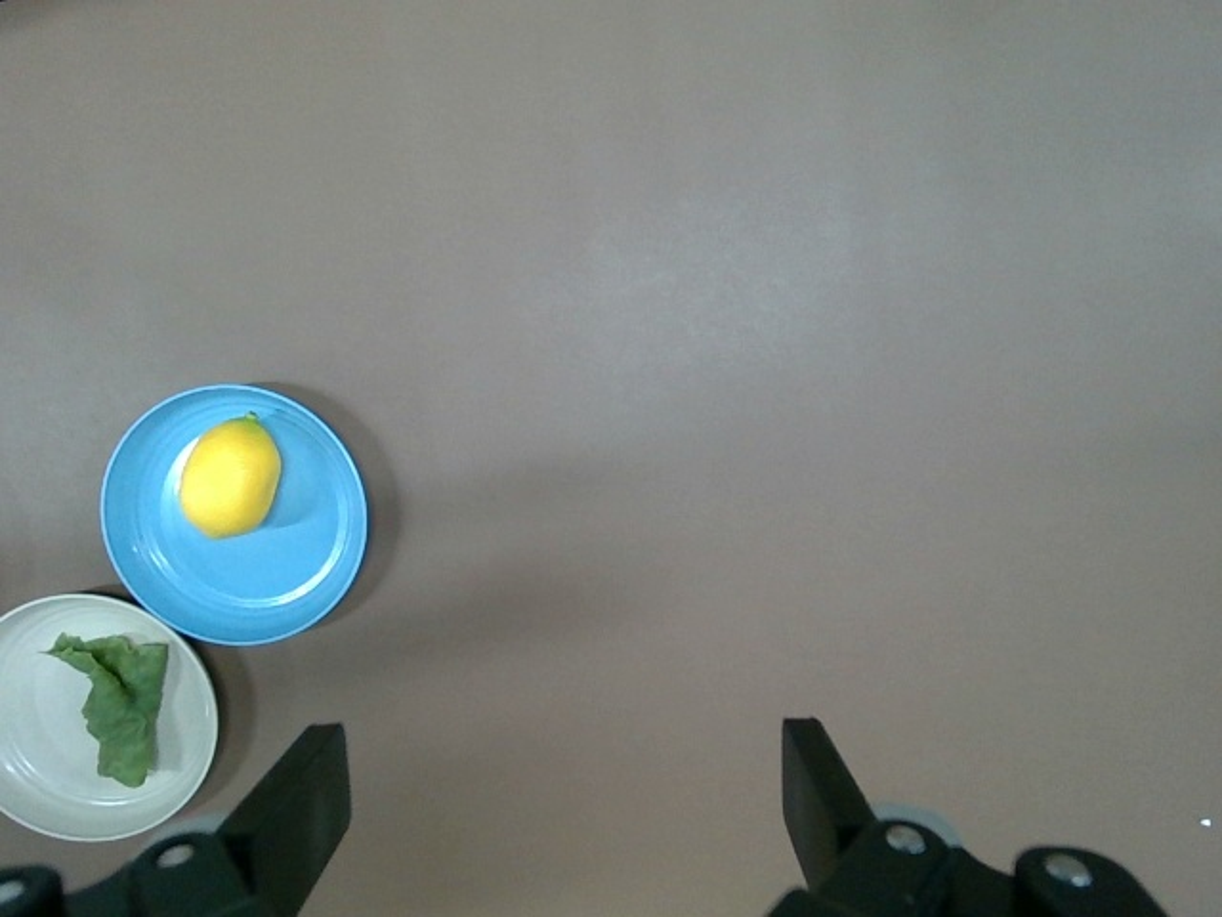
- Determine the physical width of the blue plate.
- Around 19.1 cm.
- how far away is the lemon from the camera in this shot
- Around 50.3 cm.
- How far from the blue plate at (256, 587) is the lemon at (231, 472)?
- Around 10.5 cm.
